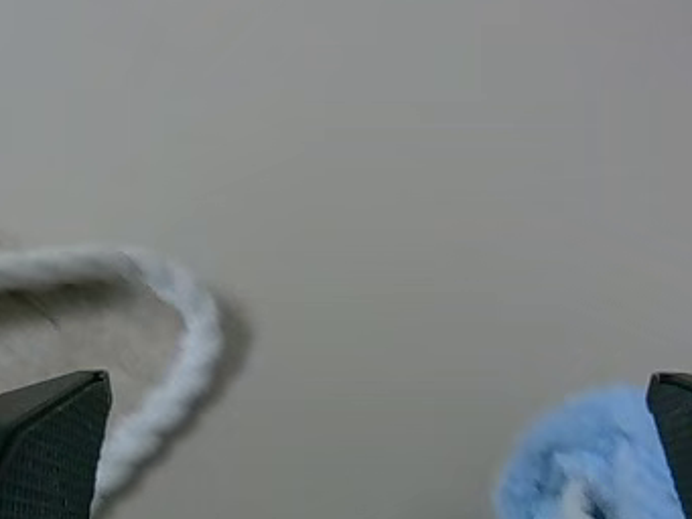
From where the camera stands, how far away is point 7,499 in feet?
0.221

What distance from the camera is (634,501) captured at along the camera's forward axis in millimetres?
129

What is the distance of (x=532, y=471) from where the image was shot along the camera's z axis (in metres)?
0.145

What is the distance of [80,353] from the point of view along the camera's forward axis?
16.5 cm

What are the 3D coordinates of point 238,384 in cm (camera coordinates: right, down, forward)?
(-2.3, 2.7, 16.8)

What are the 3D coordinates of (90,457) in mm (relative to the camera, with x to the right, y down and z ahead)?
(-31, 24, 93)

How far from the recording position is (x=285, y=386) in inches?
6.64

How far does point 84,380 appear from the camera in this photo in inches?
3.70

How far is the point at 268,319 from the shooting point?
0.178 m

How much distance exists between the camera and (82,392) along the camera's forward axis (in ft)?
0.295

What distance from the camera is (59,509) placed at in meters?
0.081
